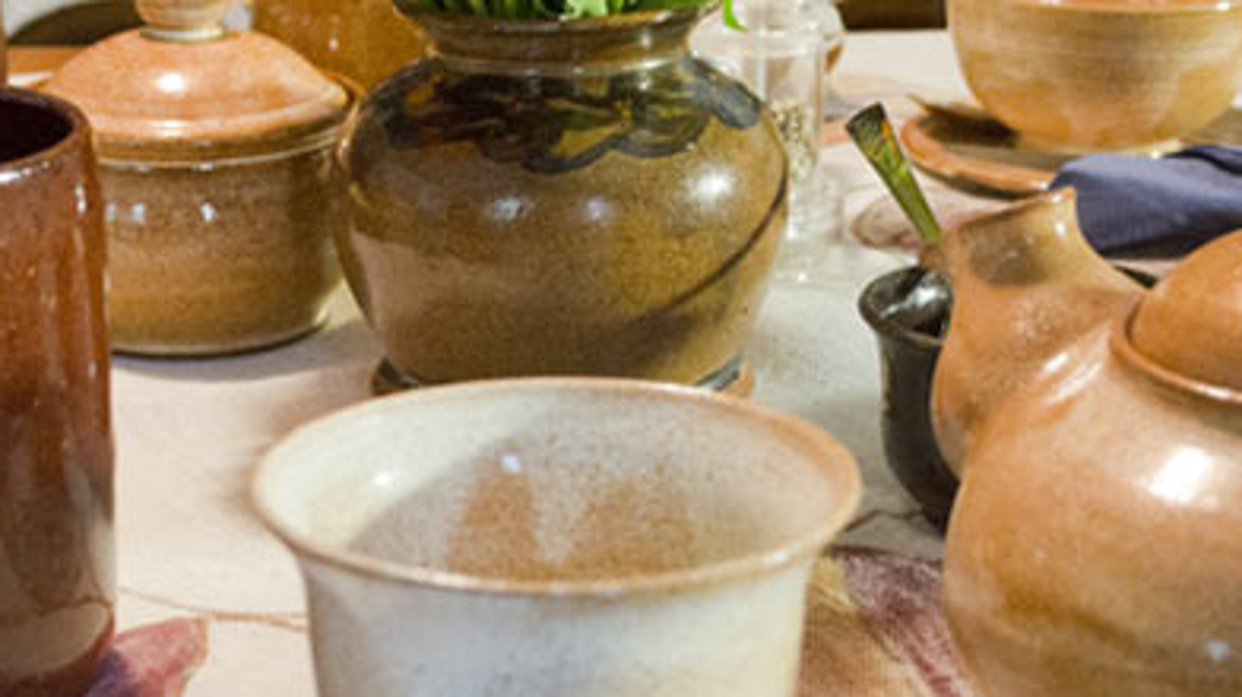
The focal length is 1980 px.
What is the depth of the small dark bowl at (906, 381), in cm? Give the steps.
Endpoints: (921, 265), (929, 525)
Real size ≈ 8.2 cm
Size in the image = √((929 − 921)² + (525 − 265)²) = 260 px
Distance = focal length × real size / size in the image = 1980 × 8.2 / 260 = 62.4 cm
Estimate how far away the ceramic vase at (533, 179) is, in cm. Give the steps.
Endpoints: (332, 198), (787, 198)
Real size ≈ 15.2 cm
Size in the image = 787 − 332 = 455 px
Distance = focal length × real size / size in the image = 1980 × 15.2 / 455 = 66.1 cm
